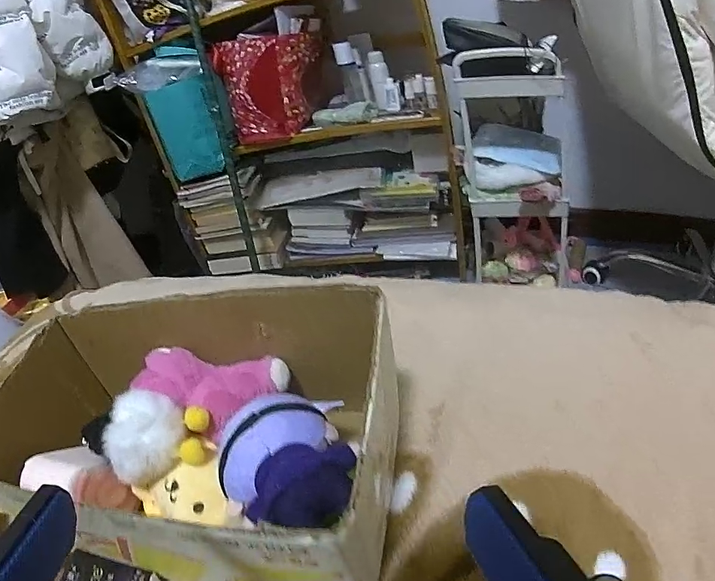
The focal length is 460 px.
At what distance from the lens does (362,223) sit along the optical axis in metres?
1.140

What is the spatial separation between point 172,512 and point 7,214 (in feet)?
3.455

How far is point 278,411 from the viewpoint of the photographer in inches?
8.84

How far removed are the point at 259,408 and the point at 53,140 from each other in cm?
107.4

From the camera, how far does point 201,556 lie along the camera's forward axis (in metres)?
0.174

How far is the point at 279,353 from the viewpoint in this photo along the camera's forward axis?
0.946 ft

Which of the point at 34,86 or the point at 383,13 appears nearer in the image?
the point at 34,86

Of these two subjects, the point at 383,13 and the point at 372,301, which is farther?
the point at 383,13

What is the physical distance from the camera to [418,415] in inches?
12.37

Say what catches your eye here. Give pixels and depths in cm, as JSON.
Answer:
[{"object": "white plush", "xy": [145, 433], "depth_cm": 23.6}, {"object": "pink plush", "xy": [213, 376], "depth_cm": 28.0}, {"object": "pale pink block", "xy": [55, 470], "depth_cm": 21.4}, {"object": "doll", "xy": [280, 452], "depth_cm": 20.4}]

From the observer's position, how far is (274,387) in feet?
0.908

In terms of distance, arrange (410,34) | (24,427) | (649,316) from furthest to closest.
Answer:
(410,34), (649,316), (24,427)

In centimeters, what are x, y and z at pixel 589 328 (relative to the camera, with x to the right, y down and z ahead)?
(19.8, 2.5, 35.9)

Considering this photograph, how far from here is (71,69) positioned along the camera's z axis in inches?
31.62

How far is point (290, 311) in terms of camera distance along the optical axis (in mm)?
269

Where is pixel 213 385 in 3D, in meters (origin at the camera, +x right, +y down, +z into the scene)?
(-0.090, 0.059, 0.276)

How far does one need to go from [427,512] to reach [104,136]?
118.1 centimetres

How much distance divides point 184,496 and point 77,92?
1.031 meters
